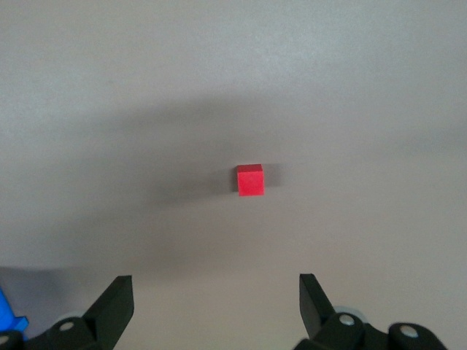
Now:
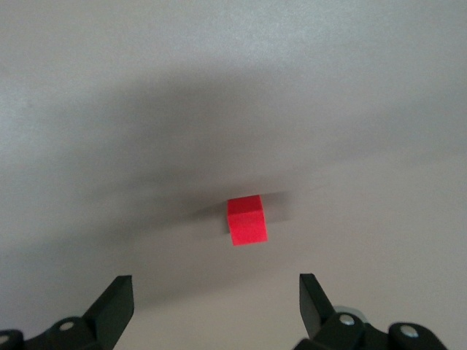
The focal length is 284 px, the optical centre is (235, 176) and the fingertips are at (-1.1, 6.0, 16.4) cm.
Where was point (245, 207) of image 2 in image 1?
[250, 169]
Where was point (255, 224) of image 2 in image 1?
[257, 181]
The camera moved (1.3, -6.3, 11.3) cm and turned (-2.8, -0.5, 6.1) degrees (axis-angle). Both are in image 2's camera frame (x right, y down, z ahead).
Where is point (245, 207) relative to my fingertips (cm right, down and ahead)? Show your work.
Match in image 1: (250, 169)
Lens distortion: small
Corrected for the turn = (250, 169) rotated by (2.8, 0.5, -6.1) degrees = (251, 153)
Shift in y = 153 - 207 = -54 px
Pixels from centre = 153 - 176 = -23 px
Depth = (focal length * move down - pixels from centre * move ahead) / shift = (284 * (-6.3) - (-23) * 11.3) / (-54) = (-1789.2 - (-259.9)) / (-54) = -1529.3 / (-54) = 28.3 cm
Right of the camera = (x - centre x) * depth / focal length = (245 - 235) * 28.3 / 284 = 1.0 cm
Down from the camera = (y - centre y) * depth / focal length = (207 - 176) * 28.3 / 284 = 3.1 cm
Offset = (right, down, depth) - fingertips = (1.0, 3.1, 28.3) - (-1.1, 6.0, 16.4) = (2.1, -2.9, 11.9) cm
Would the fingertips close on that exact spot? no
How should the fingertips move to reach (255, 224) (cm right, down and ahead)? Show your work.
Match in image 1: (257, 181)
Lens distortion: small
Corrected for the turn = (257, 181) rotated by (2.8, 0.5, -6.1) degrees = (259, 165)
Shift in y = 165 - 224 = -59 px
Pixels from centre = 165 - 176 = -11 px
Depth = (focal length * move down - pixels from centre * move ahead) / shift = (284 * (-6.3) - (-11) * 11.3) / (-59) = (-1789.2 - (-124.3)) / (-59) = -1664.9 / (-59) = 28.2 cm
Right of the camera: about 2.1 cm
Down from the camera: about 4.9 cm
Offset = (right, down, depth) - fingertips = (2.1, 4.9, 28.2) - (-1.1, 6.0, 16.4) = (3.2, -1.1, 11.8) cm
Would the fingertips close on that exact spot? no
